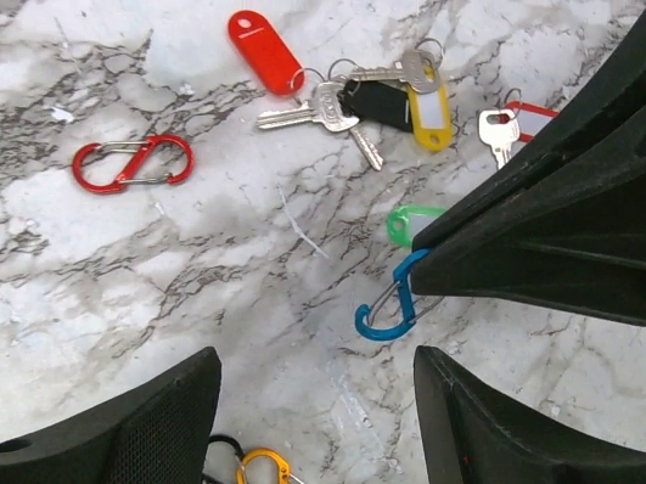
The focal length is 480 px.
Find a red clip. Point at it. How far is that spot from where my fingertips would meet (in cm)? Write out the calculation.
Where the fingertips would meet: pixel (317, 357), depth ~ 14.9 cm
Red clip: pixel (145, 148), depth ~ 21.1 cm
Forward = object depth - fingertip depth = 21.1 - 14.9 = 6.2 cm
Right of the fingertips ~ -8.0 cm
Down from the fingertips ~ -8.5 cm
Distance = sqrt(forward**2 + right**2 + down**2) = sqrt(6.2**2 + (-8.0)**2 + (-8.5)**2) = 13.2 cm
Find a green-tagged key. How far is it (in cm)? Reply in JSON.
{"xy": [406, 219], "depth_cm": 25.1}
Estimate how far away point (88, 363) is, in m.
0.202
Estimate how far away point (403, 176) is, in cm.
25.4
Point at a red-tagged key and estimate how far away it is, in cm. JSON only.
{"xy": [264, 49], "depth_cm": 23.3}
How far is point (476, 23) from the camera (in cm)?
27.7
